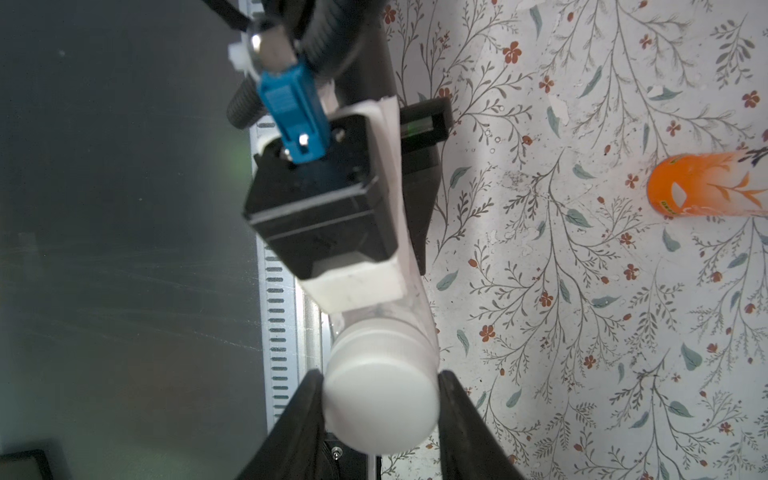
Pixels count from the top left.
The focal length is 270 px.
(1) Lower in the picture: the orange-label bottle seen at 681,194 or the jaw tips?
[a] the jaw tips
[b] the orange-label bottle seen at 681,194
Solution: [a] the jaw tips
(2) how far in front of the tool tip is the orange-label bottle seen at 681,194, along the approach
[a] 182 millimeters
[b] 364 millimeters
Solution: [a] 182 millimeters
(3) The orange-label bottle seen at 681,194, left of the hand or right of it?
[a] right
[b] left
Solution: [a] right
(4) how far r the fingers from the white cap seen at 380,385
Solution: 20 millimeters
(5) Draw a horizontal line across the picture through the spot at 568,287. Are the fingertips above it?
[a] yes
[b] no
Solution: [b] no
